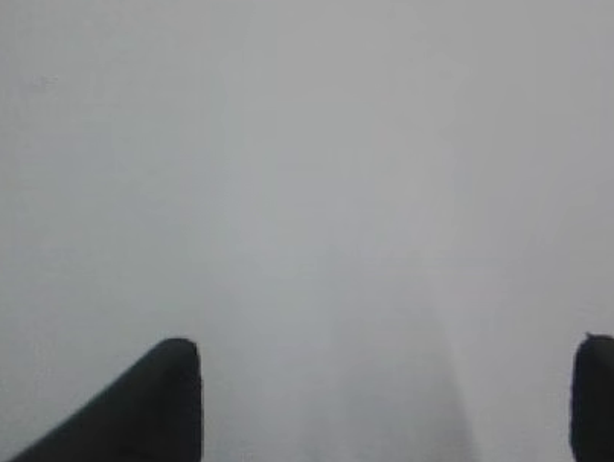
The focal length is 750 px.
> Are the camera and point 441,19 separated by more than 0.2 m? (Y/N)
Y.
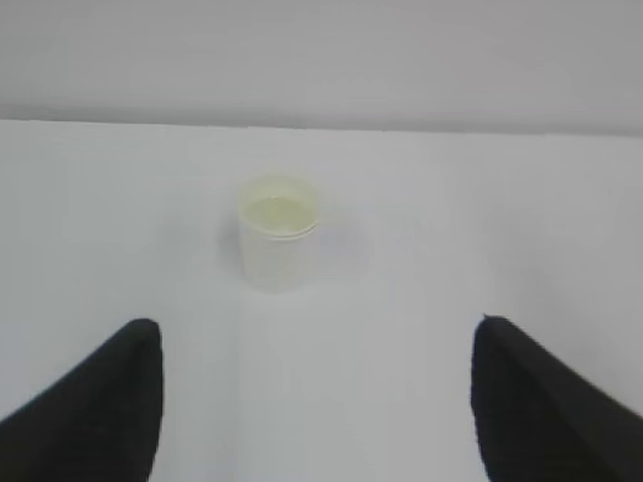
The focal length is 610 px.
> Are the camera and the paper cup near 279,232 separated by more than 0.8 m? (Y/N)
N.
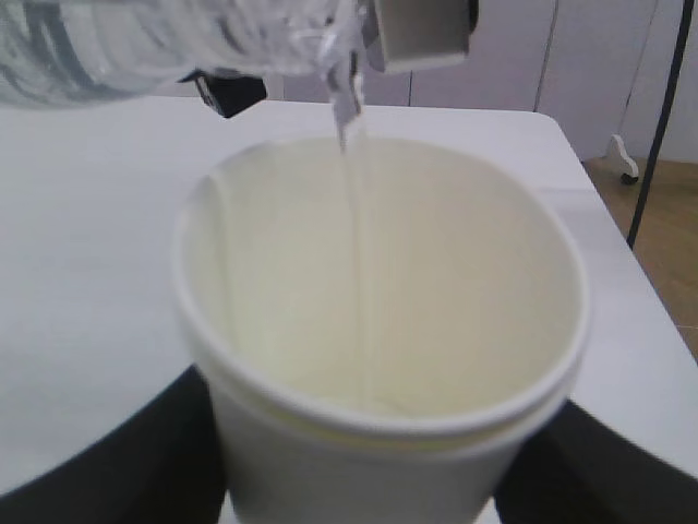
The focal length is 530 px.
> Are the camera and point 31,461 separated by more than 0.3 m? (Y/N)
N.
